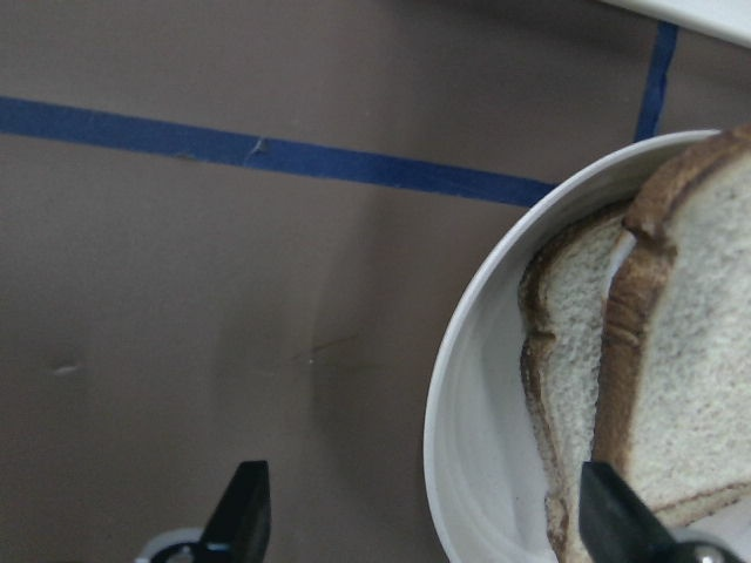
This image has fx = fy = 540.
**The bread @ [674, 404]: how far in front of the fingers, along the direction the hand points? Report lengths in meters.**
About 0.024 m.

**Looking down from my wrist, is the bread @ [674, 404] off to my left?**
Nope

